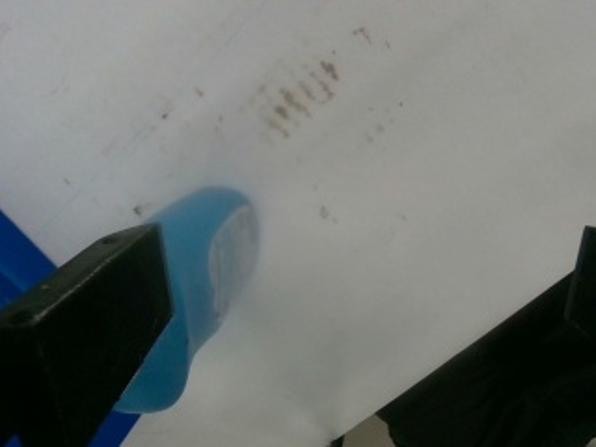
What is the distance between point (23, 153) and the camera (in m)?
0.32

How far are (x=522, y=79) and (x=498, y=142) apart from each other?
0.152 feet

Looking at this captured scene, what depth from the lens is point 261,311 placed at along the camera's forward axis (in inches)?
13.15

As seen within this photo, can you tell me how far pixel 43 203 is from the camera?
0.33m

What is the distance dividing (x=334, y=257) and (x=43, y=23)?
27.0 centimetres

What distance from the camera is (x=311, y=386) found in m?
0.34

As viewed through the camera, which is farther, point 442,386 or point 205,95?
point 442,386

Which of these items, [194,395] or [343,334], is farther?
[194,395]

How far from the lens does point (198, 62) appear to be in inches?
11.62

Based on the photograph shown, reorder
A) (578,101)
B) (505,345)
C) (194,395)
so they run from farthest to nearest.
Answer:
(505,345) → (194,395) → (578,101)

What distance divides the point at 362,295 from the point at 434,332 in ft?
0.22

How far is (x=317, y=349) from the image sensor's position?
0.34 m

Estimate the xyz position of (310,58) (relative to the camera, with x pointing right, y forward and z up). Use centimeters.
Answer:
(0.9, 28.7, 11.7)

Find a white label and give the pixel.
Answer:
(213, 270)

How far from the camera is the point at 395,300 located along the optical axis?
32.1 centimetres

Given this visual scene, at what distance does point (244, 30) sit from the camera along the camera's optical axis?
28.7 centimetres

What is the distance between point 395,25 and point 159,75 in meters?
0.17

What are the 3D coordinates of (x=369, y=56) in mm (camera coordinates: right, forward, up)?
(51, 282, 118)
